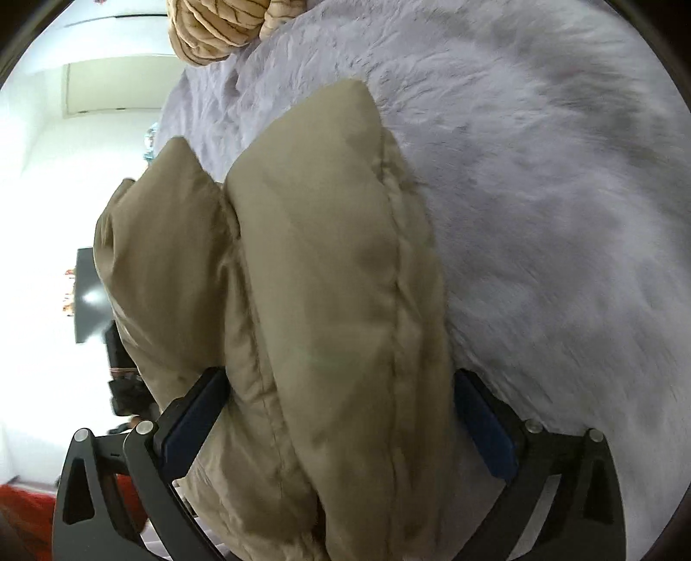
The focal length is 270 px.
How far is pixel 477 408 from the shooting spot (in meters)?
0.081

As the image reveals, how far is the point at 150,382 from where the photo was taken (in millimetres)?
107

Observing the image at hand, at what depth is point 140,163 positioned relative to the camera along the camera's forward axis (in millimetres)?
1713

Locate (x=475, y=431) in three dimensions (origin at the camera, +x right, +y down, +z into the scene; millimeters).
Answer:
(52, 53, 82)

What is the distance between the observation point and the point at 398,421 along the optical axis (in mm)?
86

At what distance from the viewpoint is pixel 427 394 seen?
9.0cm

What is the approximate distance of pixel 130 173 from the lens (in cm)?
164.0

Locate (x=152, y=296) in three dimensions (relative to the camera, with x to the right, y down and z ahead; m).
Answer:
(-0.082, 0.002, 0.095)

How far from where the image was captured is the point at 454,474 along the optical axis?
98 millimetres

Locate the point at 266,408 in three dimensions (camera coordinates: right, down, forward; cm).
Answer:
(-2.8, 4.4, 9.2)

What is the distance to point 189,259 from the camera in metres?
0.103

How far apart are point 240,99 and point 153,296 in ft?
0.867

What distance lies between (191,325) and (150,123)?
3.108 metres

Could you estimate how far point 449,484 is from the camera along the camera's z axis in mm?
98

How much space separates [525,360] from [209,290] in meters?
0.131
